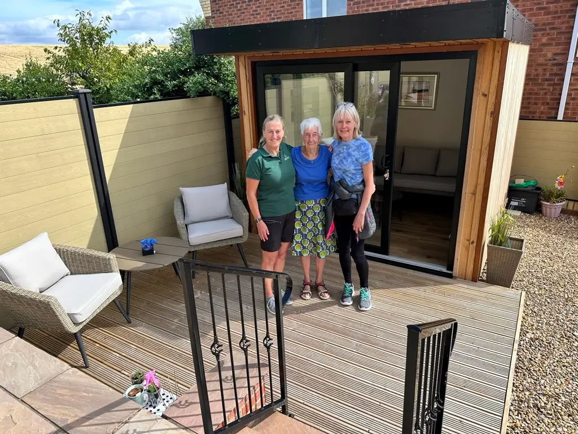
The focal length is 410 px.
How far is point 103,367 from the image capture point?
307 centimetres

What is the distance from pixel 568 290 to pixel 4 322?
208 inches

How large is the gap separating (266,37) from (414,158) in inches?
133

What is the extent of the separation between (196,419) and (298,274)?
2.37 meters

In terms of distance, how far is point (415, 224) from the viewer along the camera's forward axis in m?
5.64

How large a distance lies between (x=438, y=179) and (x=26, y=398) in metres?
5.36

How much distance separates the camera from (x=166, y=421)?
6.70ft

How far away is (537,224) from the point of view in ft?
19.3

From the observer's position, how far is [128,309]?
3.72 m

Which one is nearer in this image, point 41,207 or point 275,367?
point 275,367

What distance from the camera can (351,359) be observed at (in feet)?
9.98

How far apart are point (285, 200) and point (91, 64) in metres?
5.86

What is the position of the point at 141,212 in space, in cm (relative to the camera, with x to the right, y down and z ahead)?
(-167, -5, 468)

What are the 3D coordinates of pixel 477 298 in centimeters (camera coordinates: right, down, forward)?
(174, 75, 378)

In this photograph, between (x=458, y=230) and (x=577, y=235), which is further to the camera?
(x=577, y=235)

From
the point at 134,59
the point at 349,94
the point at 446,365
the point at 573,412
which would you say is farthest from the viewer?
the point at 134,59

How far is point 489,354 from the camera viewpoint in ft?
10.1

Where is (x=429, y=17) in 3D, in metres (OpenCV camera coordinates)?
(1.06, -1.50, 3.11)

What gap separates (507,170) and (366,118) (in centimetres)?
230

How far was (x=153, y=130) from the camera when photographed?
15.2ft

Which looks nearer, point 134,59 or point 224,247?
point 224,247

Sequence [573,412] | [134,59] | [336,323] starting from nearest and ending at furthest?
1. [573,412]
2. [336,323]
3. [134,59]

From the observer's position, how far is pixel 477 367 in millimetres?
2939
